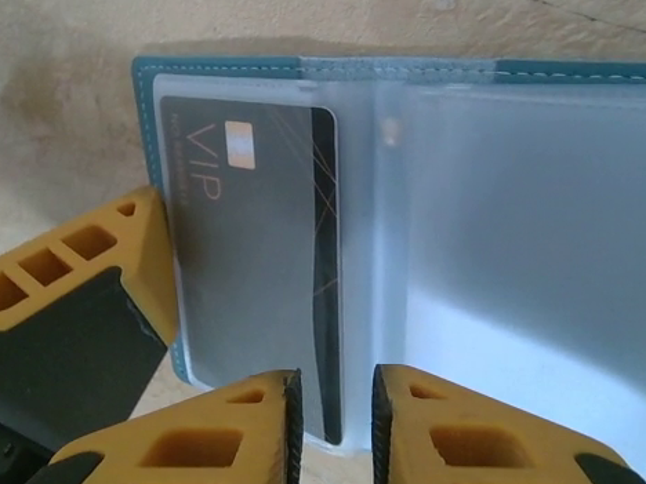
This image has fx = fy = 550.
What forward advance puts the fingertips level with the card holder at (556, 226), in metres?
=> 0.020 m
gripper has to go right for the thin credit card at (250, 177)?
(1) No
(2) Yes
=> 1
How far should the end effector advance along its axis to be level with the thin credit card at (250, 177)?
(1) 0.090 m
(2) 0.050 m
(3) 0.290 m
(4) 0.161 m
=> 2
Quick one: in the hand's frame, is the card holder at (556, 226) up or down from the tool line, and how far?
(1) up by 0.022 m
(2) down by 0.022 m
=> 1
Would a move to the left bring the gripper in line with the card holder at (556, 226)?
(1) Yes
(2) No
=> 2
